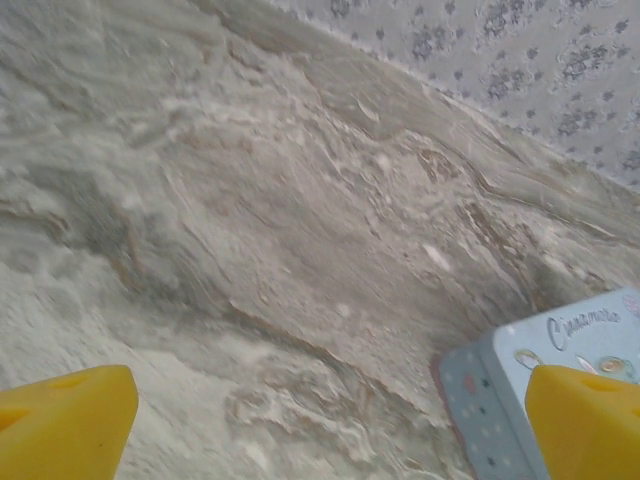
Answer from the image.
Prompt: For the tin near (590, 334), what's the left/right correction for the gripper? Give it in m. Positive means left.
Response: -0.186

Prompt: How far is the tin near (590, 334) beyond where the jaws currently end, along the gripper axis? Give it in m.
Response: 0.153

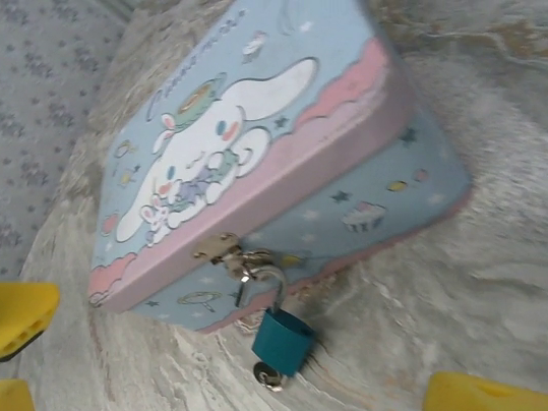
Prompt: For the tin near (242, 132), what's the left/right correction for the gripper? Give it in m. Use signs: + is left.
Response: -0.006

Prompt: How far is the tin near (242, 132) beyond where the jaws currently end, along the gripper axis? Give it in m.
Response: 0.089

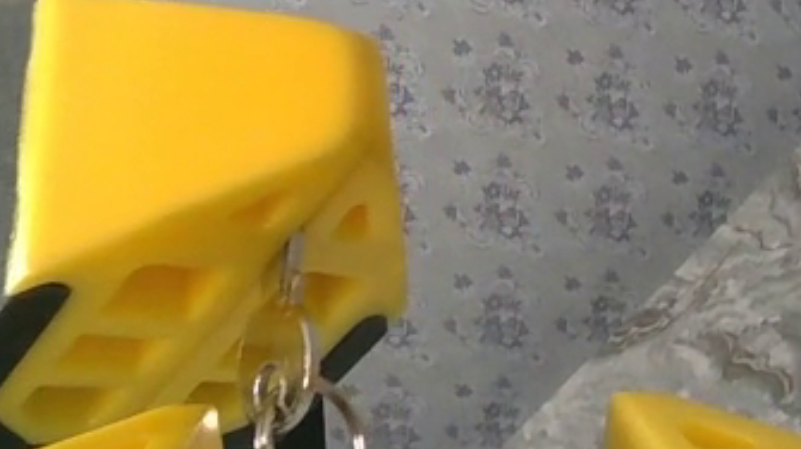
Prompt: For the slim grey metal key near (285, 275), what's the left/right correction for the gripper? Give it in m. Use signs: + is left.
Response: +0.014

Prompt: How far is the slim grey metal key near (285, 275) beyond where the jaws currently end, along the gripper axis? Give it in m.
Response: 0.017

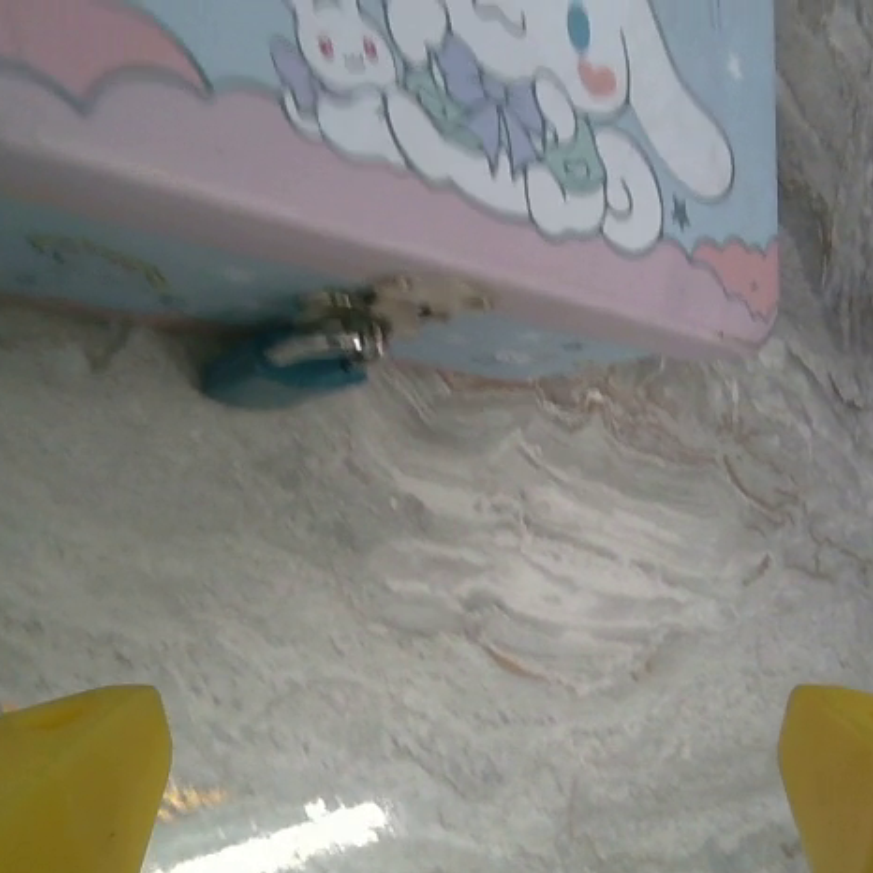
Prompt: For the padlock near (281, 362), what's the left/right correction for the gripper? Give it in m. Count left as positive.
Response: +0.034

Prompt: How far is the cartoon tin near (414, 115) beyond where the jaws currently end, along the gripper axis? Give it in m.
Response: 0.037

